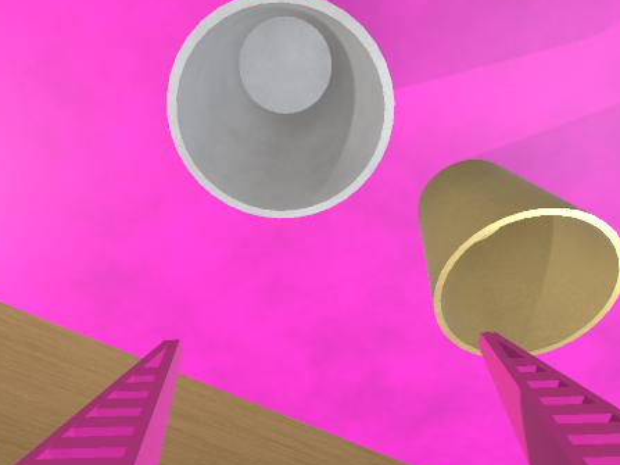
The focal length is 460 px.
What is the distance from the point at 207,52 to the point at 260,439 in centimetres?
133.3

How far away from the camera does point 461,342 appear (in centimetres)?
21.0

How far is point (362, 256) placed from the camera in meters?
0.28

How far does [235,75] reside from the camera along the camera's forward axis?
21.4 centimetres

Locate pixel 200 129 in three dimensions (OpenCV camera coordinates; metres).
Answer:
(-0.040, -0.037, 0.165)

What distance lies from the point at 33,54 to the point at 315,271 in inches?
7.46

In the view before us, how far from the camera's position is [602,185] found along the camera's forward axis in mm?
264

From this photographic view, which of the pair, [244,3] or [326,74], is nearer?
[244,3]

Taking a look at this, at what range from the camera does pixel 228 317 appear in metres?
0.30

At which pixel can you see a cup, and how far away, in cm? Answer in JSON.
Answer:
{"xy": [280, 104], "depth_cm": 23.1}

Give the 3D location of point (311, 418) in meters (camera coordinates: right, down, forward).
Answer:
(0.001, 0.146, 0.357)

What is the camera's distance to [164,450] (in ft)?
4.35

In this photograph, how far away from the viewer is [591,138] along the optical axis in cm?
24.9

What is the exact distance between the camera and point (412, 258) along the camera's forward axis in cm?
28.5

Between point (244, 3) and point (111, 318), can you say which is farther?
point (111, 318)

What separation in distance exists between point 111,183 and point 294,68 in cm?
12.0

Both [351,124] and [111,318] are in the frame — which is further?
[111,318]

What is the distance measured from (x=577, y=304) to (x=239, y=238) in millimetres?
178
